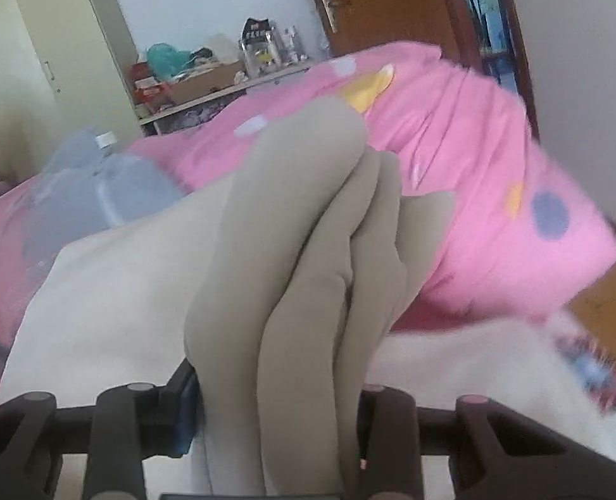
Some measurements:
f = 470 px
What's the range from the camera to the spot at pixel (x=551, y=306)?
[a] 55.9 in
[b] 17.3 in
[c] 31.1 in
b
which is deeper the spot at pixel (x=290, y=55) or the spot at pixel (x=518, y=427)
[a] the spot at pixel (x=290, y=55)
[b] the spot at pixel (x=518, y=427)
a
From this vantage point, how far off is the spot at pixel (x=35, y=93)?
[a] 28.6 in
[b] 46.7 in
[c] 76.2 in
c
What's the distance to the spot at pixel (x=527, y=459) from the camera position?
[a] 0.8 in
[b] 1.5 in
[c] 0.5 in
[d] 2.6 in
d
